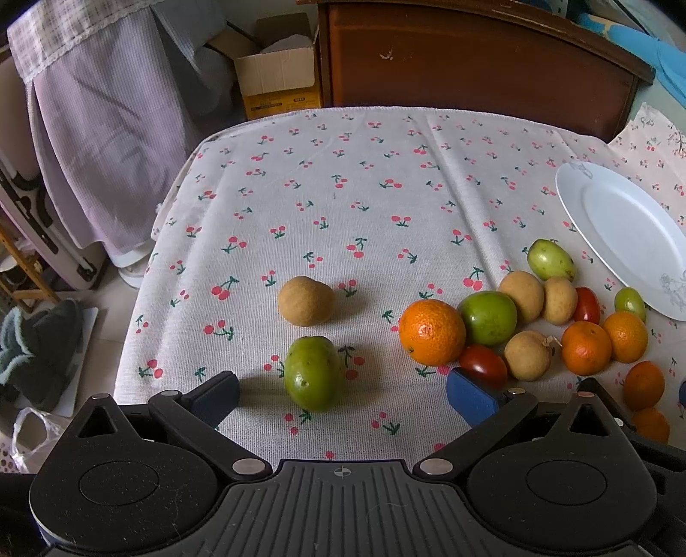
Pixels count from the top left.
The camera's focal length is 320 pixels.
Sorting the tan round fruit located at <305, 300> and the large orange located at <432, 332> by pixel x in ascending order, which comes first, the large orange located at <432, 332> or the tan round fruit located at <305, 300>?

the tan round fruit

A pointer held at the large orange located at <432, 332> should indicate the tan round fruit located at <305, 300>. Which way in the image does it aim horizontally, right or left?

left

